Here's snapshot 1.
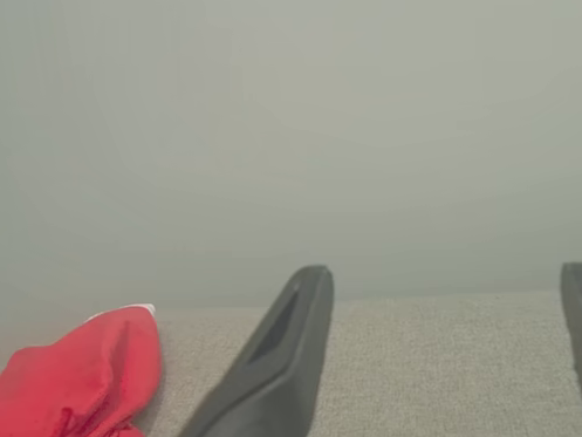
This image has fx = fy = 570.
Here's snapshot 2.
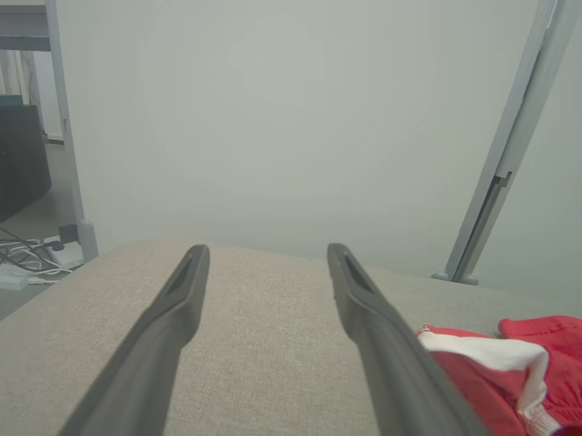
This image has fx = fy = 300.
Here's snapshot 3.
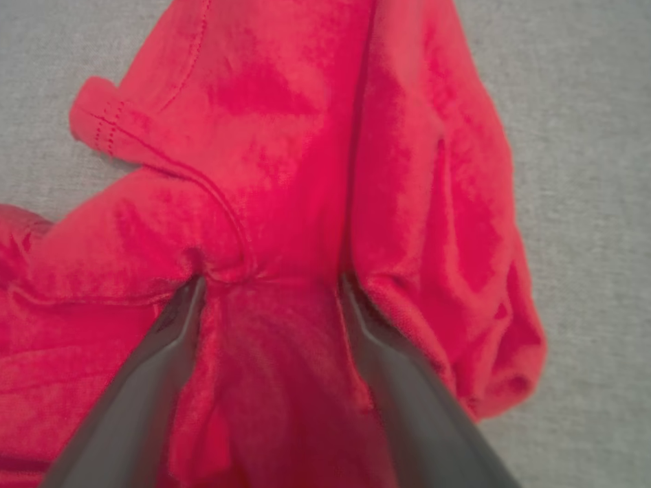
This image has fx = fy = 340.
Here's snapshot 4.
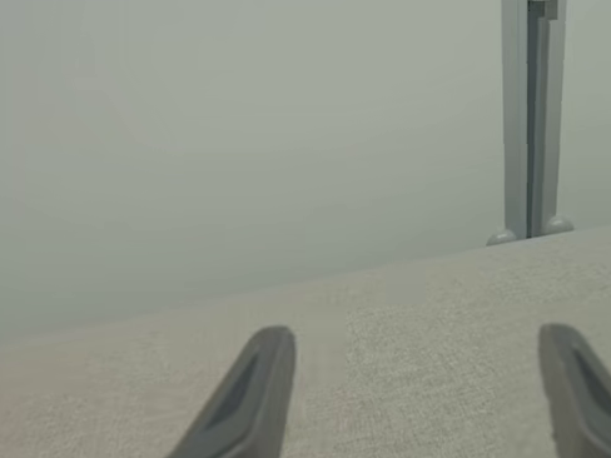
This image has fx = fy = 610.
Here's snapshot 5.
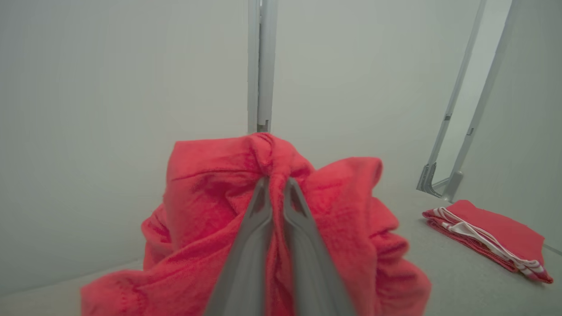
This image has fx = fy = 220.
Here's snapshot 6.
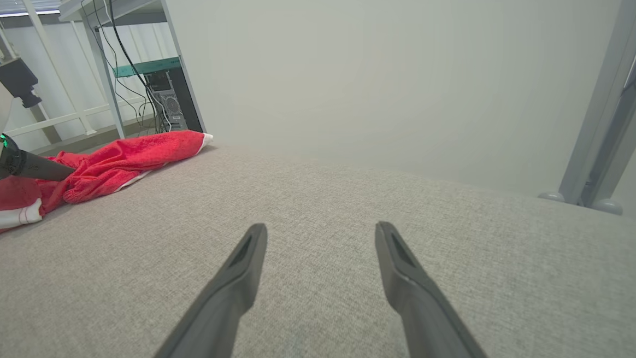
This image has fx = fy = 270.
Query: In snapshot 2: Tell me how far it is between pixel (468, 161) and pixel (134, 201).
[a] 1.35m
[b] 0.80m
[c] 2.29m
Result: b
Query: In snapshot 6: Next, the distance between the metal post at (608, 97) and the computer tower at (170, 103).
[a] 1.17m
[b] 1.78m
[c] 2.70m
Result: b
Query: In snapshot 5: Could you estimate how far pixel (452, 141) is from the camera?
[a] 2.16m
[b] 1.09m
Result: b
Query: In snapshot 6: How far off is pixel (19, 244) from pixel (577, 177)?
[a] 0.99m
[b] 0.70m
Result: b
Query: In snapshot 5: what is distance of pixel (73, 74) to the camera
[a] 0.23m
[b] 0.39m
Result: b
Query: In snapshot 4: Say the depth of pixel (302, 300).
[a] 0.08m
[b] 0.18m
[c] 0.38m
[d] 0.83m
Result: c
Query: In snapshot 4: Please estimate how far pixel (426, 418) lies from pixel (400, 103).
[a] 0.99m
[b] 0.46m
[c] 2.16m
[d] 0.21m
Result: b
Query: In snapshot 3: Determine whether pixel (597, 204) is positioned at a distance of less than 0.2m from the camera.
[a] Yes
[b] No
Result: a
